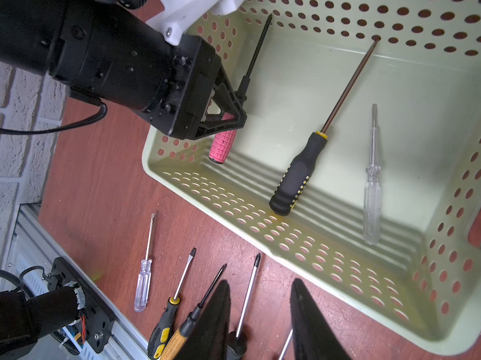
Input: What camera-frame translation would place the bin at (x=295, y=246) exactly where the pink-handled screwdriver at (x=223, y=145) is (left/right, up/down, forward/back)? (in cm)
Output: left 7.6 cm; up 9.3 cm; forward 6.7 cm
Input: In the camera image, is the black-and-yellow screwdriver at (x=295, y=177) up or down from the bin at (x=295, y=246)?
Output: up
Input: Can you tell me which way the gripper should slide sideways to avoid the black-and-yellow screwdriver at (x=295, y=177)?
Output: left
